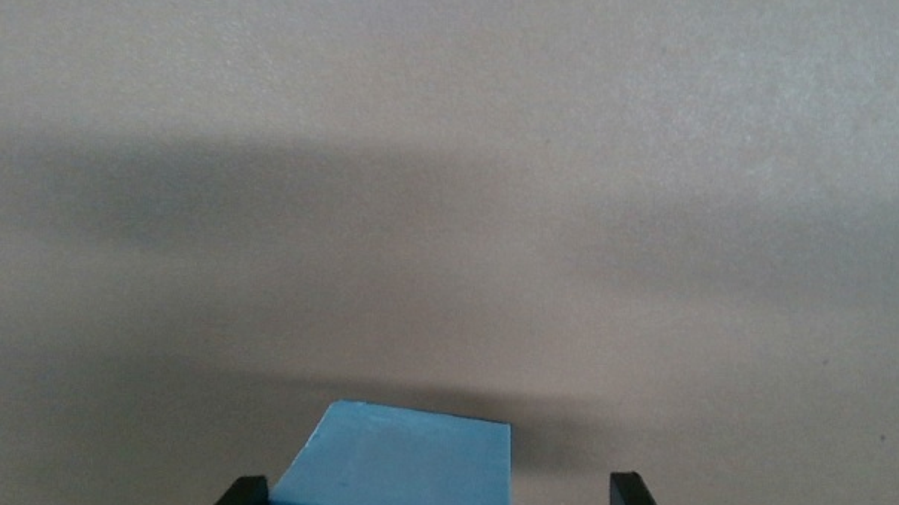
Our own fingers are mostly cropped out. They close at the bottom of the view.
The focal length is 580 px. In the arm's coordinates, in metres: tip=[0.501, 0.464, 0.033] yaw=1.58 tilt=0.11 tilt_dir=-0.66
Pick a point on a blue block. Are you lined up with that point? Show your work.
Blue block: at (392, 504)
Where the gripper would land: (442, 486)
Offset right in the picture ≈ -0.010 m
Offset up in the picture ≈ 0.009 m, ignoring height (the point only appears below the landing spot because of the viewpoint)
Picture right, in the arm's axes = (cos(yaw), sin(yaw)) = (cos(1.58), sin(1.58)) = (-0.009, 1.000)
Picture up, in the arm's axes = (-sin(yaw), cos(yaw)) = (-1.000, -0.009)
Move = offset right · picture right + offset up · picture up = -0.010 · (-0.009, 1.000) + 0.009 · (-1.000, -0.009) = (-0.009, -0.010) m
Target = tip + move = (0.501, 0.464) + (-0.009, -0.010) = (0.492, 0.454) m
Length of the move = √((-0.009)² + (-0.010)²) = 0.013 m
Lined up (within 0.02 m)? 0.013 < 0.02, so yes
